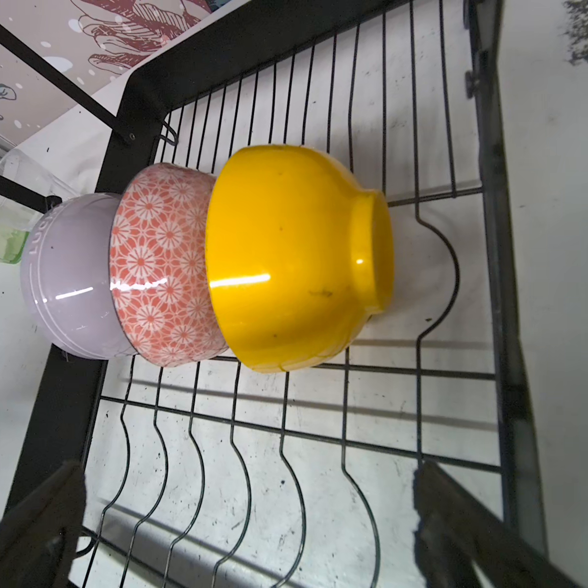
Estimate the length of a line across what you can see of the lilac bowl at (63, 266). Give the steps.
True size ≈ 9.5 cm
Edge pixels: (66, 201), (82, 356)
Apparent size = √((82 - 66)² + (356 - 201)²) = 156 px
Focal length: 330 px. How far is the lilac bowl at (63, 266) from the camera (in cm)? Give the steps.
Depth = focal length · true size / apparent size = 330 · 9.5 / 156 = 20.1 cm
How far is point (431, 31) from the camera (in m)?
0.232
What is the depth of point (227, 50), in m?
0.282
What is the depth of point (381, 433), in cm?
18.3
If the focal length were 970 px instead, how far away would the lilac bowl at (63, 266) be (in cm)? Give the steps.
Depth = focal length · true size / apparent size = 970 · 9.5 / 156 = 59.1 cm
